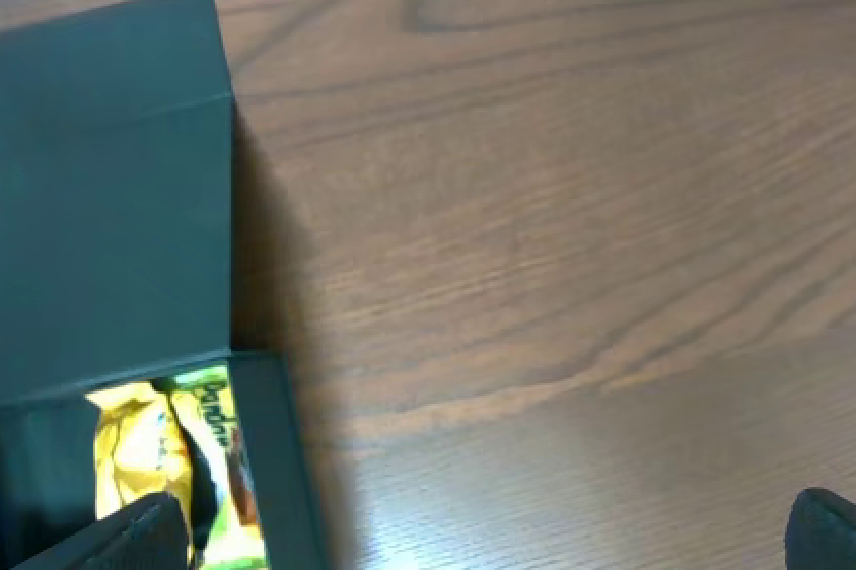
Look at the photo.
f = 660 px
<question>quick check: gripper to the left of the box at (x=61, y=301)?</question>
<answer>No.</answer>
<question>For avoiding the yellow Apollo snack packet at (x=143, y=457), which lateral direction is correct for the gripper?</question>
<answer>Right.</answer>
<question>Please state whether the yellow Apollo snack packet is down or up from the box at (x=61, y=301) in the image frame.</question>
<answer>Down.</answer>
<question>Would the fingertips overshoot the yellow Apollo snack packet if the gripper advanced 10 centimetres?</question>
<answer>No.</answer>
